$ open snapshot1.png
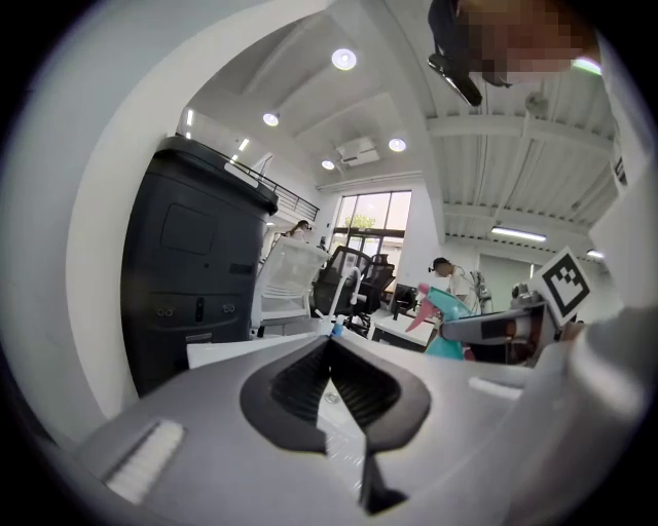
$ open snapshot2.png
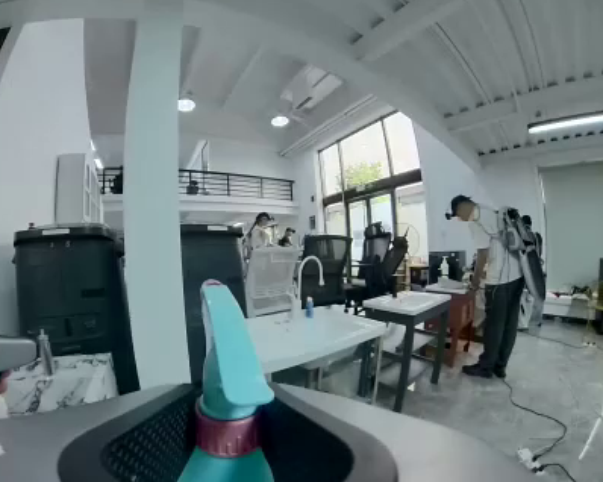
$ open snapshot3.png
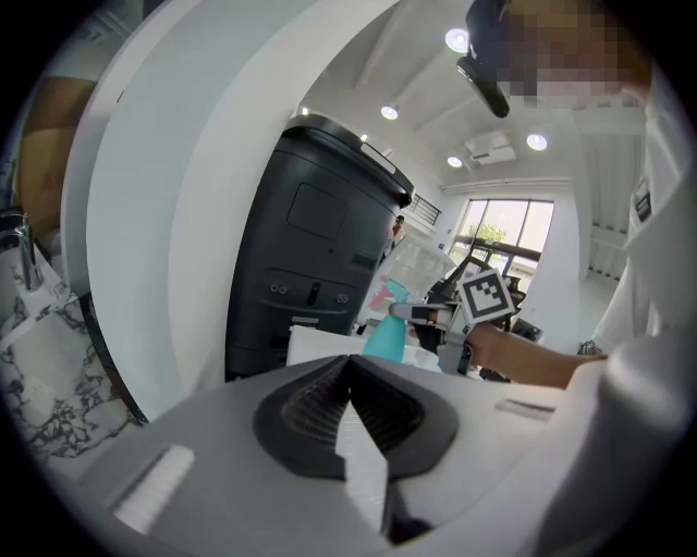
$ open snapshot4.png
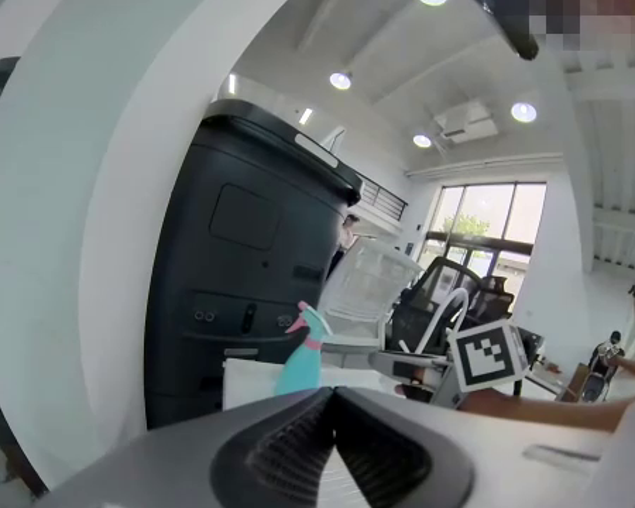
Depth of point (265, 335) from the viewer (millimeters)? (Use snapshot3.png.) 495 mm
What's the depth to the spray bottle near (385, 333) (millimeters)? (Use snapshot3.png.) 285 mm
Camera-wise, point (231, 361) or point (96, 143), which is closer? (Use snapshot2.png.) point (231, 361)
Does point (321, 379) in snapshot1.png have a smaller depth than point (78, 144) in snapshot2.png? yes
